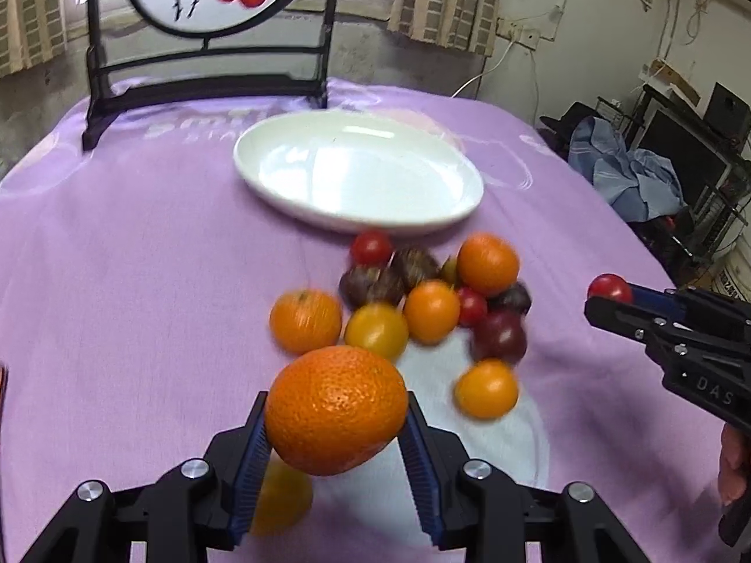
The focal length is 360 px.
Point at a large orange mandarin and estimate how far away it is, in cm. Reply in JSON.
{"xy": [336, 409], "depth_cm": 9.0}
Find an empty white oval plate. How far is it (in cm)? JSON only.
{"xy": [358, 173], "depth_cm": 36.1}
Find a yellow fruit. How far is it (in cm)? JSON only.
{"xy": [282, 498], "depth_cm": 13.5}
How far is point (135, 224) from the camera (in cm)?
27.5
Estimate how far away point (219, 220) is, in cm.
28.9
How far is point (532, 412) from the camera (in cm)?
20.9
